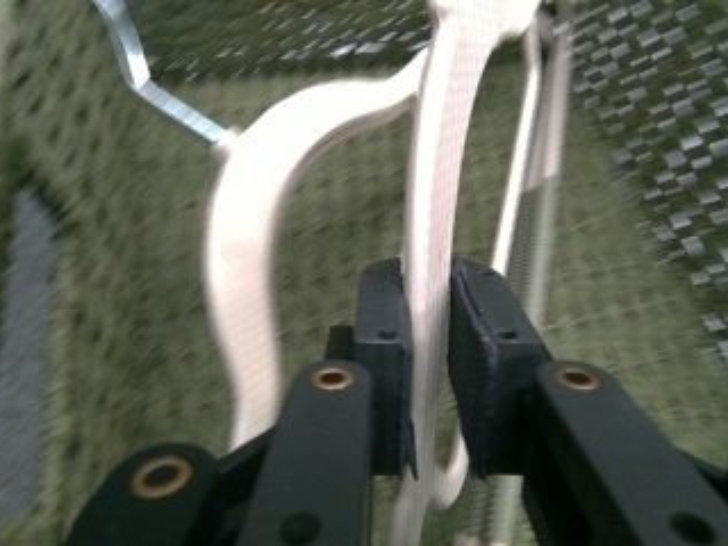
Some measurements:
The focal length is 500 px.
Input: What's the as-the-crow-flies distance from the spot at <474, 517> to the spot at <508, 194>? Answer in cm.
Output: 15.1
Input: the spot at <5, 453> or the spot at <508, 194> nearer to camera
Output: spot at <5, 453>
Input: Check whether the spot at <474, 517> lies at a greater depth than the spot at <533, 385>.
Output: yes
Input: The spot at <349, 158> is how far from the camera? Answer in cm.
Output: 25.7
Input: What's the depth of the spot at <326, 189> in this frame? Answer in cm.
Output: 24.7
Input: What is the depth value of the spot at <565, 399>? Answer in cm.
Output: 6.5
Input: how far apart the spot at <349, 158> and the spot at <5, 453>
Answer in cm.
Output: 18.7
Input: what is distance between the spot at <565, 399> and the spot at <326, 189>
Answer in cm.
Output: 19.6
